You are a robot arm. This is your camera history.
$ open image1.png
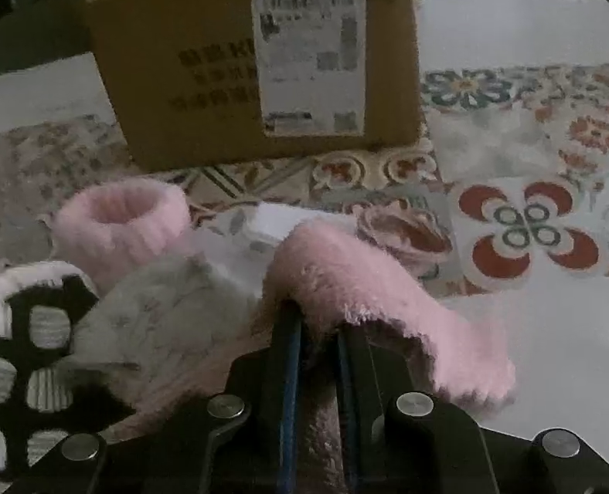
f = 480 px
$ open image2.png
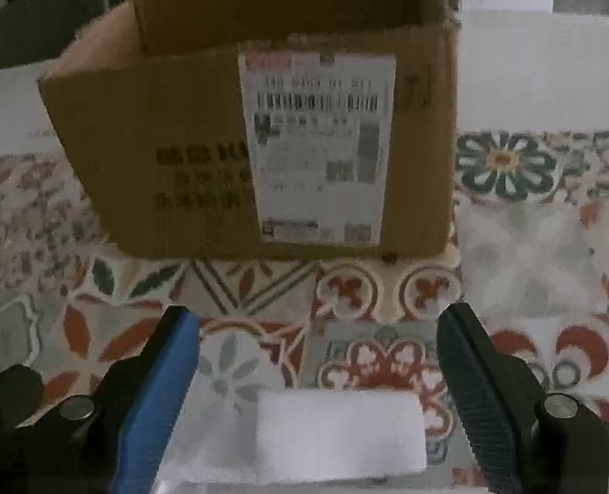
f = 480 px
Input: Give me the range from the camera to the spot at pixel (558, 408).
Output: 76 millimetres
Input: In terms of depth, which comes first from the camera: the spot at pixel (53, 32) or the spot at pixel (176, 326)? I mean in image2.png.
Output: The spot at pixel (176, 326)
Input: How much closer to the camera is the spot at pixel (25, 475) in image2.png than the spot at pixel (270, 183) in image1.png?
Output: 273 millimetres
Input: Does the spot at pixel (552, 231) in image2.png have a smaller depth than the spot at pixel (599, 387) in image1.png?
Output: No
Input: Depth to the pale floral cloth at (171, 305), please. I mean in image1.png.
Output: 152 millimetres
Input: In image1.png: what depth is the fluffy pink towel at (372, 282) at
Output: 123 millimetres
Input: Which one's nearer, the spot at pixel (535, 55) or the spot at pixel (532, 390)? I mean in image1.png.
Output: The spot at pixel (532, 390)
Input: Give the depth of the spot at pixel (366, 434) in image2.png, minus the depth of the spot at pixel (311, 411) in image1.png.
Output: 95 millimetres
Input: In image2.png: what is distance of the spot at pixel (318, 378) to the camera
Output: 255 millimetres
